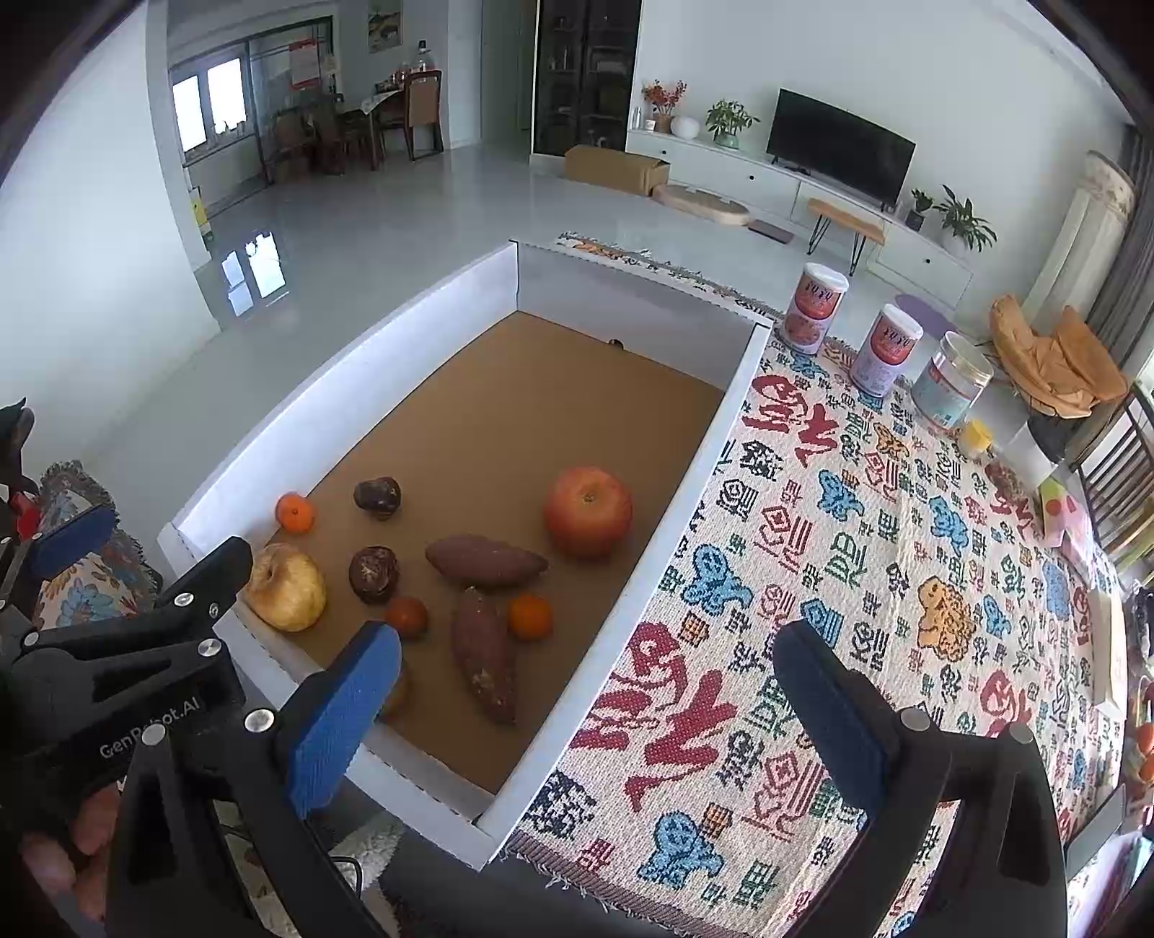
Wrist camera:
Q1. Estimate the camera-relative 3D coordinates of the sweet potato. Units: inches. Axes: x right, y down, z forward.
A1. [-2.8, 1.8, 12.4]

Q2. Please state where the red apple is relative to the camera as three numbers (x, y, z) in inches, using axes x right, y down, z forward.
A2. [0.1, 0.4, 12.5]

